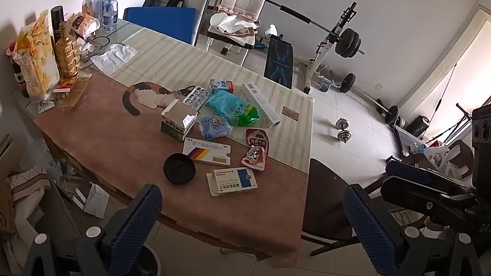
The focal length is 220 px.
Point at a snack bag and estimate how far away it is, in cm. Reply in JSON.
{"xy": [238, 111], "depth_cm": 75.8}
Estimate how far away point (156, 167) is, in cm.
55.7
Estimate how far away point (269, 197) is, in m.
0.63
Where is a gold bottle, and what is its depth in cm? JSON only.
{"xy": [66, 55], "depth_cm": 52.4}
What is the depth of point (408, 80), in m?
2.38
